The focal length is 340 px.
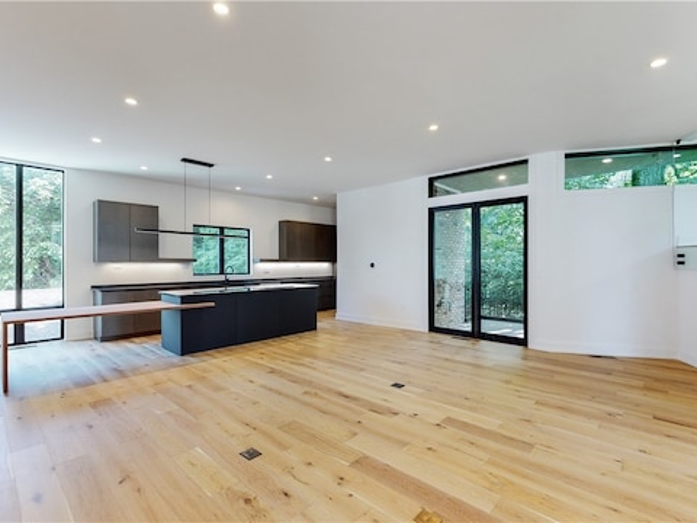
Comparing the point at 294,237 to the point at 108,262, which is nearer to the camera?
the point at 108,262

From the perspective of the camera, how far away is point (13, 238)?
5362 millimetres

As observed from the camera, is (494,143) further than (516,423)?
Yes

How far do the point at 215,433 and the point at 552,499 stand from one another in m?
2.26

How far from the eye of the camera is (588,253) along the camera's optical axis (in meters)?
4.89

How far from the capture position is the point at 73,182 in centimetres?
583

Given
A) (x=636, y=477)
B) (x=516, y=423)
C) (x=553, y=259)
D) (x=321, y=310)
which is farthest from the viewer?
(x=321, y=310)

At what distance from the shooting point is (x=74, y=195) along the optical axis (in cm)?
583

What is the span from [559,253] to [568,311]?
2.79ft

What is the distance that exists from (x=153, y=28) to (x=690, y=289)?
20.6 ft

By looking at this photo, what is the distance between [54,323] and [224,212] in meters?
3.60

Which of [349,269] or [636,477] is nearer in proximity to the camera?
[636,477]

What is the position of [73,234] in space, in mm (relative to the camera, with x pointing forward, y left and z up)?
(5823, 4648, 456)

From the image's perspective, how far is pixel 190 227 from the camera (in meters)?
7.18

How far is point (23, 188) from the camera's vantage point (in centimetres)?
546

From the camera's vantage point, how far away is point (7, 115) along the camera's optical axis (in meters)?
3.64

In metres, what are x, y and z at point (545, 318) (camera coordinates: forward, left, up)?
(5.10, -2.92, -0.85)

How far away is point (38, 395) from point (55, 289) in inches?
121

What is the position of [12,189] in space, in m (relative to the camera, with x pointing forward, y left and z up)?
(5.38, 5.24, 1.12)

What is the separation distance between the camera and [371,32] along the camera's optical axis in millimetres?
2343

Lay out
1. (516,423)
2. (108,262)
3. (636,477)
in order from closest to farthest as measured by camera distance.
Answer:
(636,477), (516,423), (108,262)

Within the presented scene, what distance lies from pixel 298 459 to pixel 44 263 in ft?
19.2

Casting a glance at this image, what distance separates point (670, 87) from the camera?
10.4ft
